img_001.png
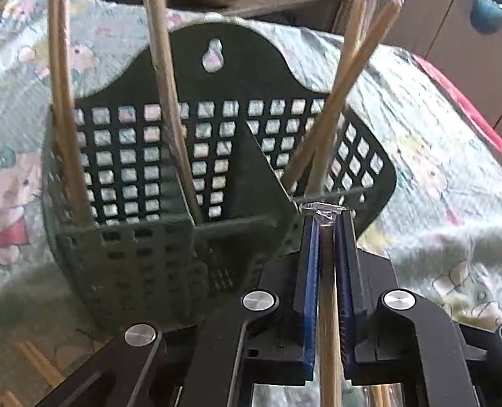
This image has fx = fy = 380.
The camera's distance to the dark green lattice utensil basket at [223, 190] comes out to 25.4 cm.
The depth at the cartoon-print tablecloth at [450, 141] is 45.4 cm.
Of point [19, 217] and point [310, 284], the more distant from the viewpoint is point [19, 217].
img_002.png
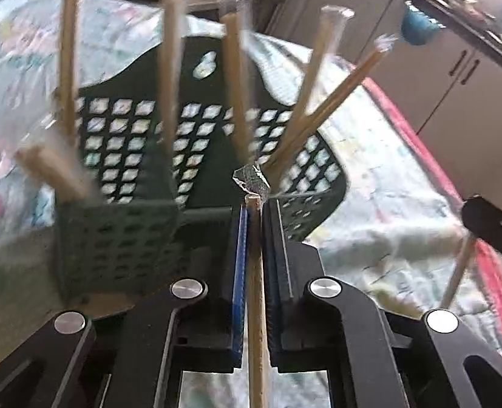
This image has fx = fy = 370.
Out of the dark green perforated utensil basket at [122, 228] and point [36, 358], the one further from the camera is the dark green perforated utensil basket at [122, 228].
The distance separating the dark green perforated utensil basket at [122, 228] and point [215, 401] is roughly 13.2 cm.
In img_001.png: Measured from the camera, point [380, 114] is 46.0 cm away.
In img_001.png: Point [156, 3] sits 12.0 cm from the camera.
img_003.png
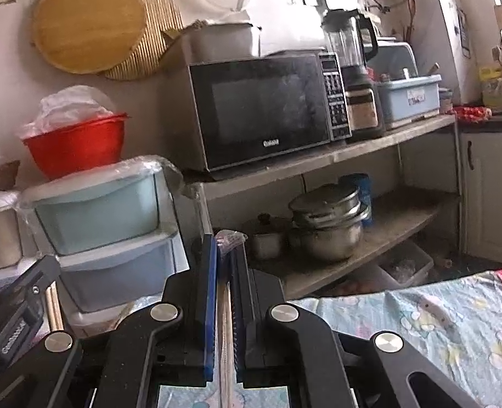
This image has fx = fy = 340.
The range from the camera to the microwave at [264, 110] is 82.8 cm.
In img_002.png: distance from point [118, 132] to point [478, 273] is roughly 45.0 cm
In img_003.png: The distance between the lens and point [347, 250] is 102.0 cm.
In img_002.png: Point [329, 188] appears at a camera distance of 24.4 cm.
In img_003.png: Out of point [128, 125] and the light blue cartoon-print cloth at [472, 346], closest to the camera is the light blue cartoon-print cloth at [472, 346].
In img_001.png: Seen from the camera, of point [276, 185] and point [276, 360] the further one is point [276, 185].
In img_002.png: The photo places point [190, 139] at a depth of 25.1 cm.
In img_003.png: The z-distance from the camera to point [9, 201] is 61.5 cm.
